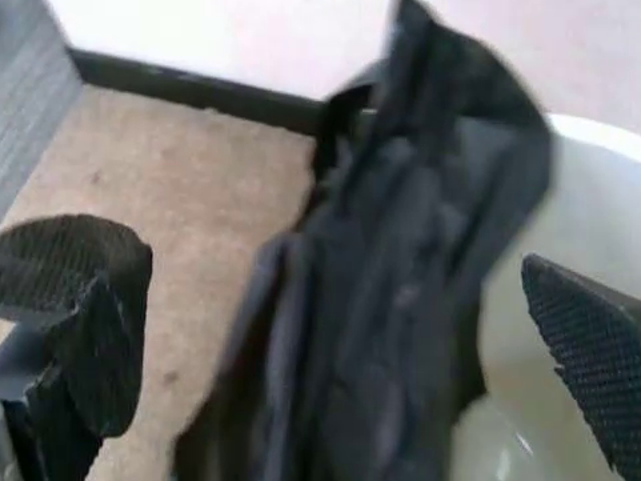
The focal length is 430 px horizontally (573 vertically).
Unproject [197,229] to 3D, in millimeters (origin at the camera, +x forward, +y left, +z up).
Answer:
(594, 171, 11)

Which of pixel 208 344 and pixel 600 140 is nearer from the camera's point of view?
pixel 600 140

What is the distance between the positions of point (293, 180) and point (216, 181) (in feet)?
0.38

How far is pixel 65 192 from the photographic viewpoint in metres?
0.65

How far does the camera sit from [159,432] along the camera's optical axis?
48.2cm

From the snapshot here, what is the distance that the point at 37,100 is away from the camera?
0.75 meters

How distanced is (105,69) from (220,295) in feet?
1.30

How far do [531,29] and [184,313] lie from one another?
17.56 inches

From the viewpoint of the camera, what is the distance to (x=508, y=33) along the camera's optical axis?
0.44m

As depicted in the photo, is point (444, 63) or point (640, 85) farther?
point (640, 85)

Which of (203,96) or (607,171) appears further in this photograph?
(203,96)

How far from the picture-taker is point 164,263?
577mm

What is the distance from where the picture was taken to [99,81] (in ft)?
2.42

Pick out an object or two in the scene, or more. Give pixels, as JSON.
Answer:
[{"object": "crumpled bag", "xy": [395, 319]}]

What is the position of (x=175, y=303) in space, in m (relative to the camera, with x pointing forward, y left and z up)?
(0.548, 0.189, -0.061)

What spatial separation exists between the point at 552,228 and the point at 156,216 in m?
0.50

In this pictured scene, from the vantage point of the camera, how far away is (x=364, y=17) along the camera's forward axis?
0.48 metres

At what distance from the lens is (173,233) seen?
0.59 meters
